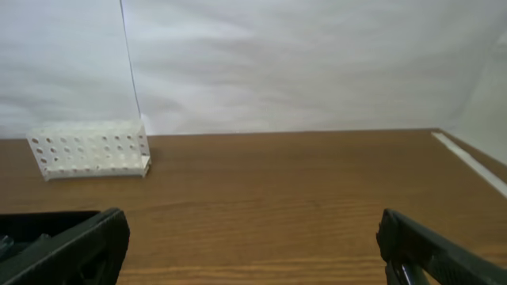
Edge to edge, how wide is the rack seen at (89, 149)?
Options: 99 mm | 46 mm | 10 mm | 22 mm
99 mm
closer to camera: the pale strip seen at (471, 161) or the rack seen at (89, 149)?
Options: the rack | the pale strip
the rack
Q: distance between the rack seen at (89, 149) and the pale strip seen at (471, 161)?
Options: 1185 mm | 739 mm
739 mm
